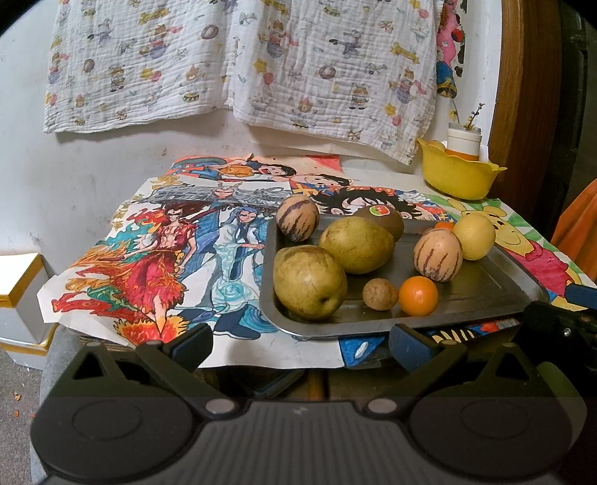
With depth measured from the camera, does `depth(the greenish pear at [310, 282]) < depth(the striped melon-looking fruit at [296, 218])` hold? yes
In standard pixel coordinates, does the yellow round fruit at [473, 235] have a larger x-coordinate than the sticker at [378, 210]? yes
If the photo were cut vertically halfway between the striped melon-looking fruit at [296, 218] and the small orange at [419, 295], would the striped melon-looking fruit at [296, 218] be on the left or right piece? left
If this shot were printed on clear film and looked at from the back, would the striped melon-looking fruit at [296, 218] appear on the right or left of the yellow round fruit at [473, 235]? right
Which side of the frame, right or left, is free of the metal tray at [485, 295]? left
